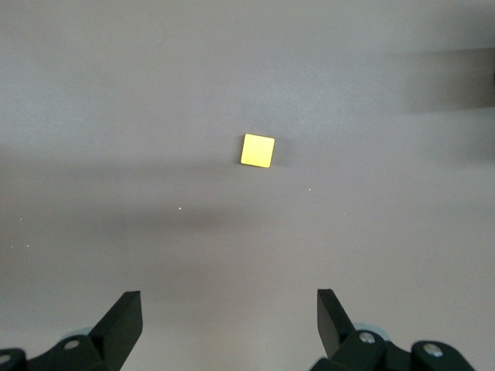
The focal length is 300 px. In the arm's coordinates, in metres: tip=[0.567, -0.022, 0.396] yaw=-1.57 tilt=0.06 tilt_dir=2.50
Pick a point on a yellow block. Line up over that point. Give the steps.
Yellow block: pixel (258, 147)
Spot straight below the gripper: (249, 183)
Gap right in the picture ≈ 0.017 m
Gap up in the picture ≈ 0.068 m
Picture right, in the arm's axes = (cos(yaw), sin(yaw)) = (cos(-1.57), sin(-1.57)) = (0.001, -1.000)
Picture up, in the arm's axes = (-sin(yaw), cos(yaw)) = (1.000, 0.001)
Move = gap right · picture right + gap up · picture up = 0.017 · (0.001, -1.000) + 0.068 · (1.000, 0.001) = (0.068, -0.017) m
New position = tip + move = (0.567, -0.022) + (0.068, -0.017) = (0.635, -0.039) m
Distance to move = √(0.068² + (-0.017)²) = 0.070 m
Lined up already (within 0.02 m)? 0.070 ≥ 0.02, so no
